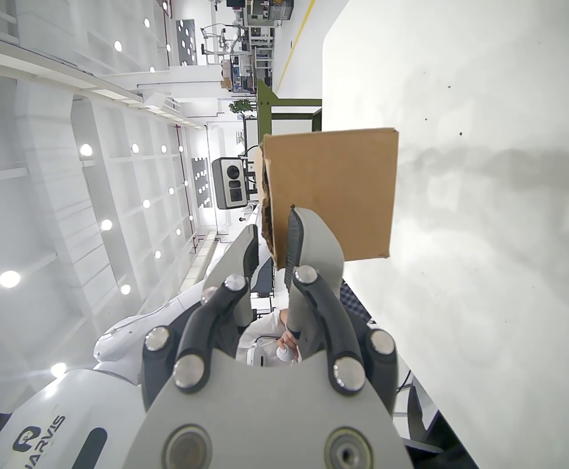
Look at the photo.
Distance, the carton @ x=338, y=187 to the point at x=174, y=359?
~12 cm

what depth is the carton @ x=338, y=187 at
~14 cm

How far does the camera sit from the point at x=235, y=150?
~645 cm

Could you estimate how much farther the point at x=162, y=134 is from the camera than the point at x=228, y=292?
~589 cm

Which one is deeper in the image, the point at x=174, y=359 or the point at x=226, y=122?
the point at x=226, y=122

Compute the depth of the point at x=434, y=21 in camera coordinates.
~20 cm

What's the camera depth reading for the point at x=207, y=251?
~668 cm

